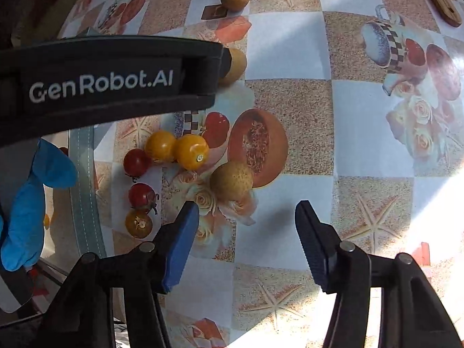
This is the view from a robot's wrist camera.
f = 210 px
> What's the minimum gripper opening that fits around the brown fruit seen at (231, 180), in centimeters?
2.7 cm
> what's the real distance the round red cherry tomato seen at (137, 161) to the brown fruit seen at (231, 180)
Give it in centimeters.
7.9 cm
> i need the depth for the brown fruit seen at (231, 180)
Give it in centimeters.
12.1 cm
